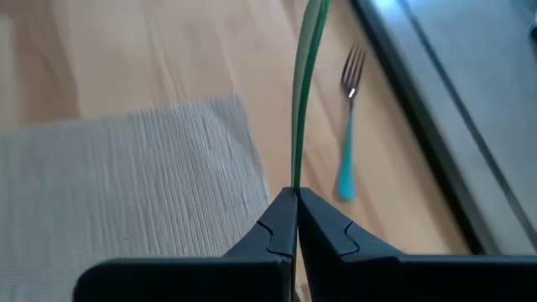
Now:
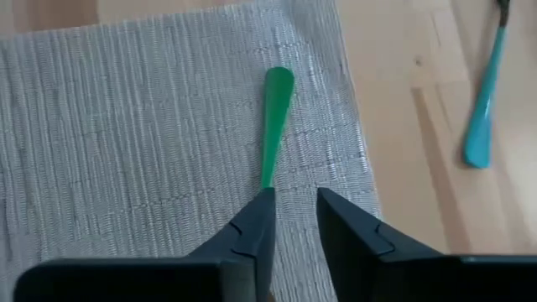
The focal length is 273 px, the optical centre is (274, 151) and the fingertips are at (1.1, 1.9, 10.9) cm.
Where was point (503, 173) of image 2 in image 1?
[367, 202]
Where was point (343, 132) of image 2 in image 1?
[254, 183]
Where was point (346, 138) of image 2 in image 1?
[256, 187]
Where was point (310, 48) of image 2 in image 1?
[228, 128]
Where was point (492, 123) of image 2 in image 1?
[355, 170]
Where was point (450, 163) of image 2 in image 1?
[331, 198]
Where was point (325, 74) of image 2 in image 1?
[239, 145]
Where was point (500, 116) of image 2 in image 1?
[359, 166]
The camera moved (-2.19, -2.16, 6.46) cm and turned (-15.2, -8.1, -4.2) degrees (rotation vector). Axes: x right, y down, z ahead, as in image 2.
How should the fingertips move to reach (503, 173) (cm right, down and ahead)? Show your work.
Same point in image 1: (367, 202)
Lens distortion: small
Without the rotation = (367, 202) rotated by (15.2, 8.1, 4.2) degrees = (409, 138)
Shift in x = 409 − 503 = -94 px
Pixels from centre = 409 − 274 = 135 px
Depth = (focal length × move right − pixels from centre × move ahead) / shift = (273 × (-2.19) − 135 × 6.46) / (-94) = (-597.87 − 872.1) / (-94) = -1469.97 / (-94) = 15.6 cm
Right of the camera = (x − centre x) × depth / focal length = (503 − 274) × 15.6 / 273 = 13.1 cm
Down from the camera = (y − centre y) × depth / focal length = (173 − 151) × 15.6 / 273 = 1.3 cm
From the fingertips = (right, down, depth) − fingertips = (13.1, 1.3, 15.6) − (1.1, 1.9, 10.9) = (12.0, -0.6, 4.7) cm
Between the fingers? no
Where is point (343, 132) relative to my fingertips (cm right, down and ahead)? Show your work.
Same point in image 1: (254, 183)
Lens distortion: small
Without the rotation = (254, 183) rotated by (15.2, 8.1, 4.2) degrees = (293, 110)
Shift in x = 293 − 343 = -50 px
Pixels from centre = 293 − 274 = 19 px
Depth = (focal length × move right − pixels from centre × move ahead) / shift = (273 × (-2.19) − 19 × 6.46) / (-50) = (-597.87 − 122.74) / (-50) = -720.61 / (-50) = 14.4 cm
Right of the camera = (x − centre x) × depth / focal length = (343 − 274) × 14.4 / 273 = 3.6 cm
Down from the camera = (y − centre y) × depth / focal length = (132 − 151) × 14.4 / 273 = -1.0 cm
From the fingertips = (right, down, depth) − fingertips = (3.6, -1.0, 14.4) − (1.1, 1.9, 10.9) = (2.5, -2.9, 3.5) cm
Between the fingers? no
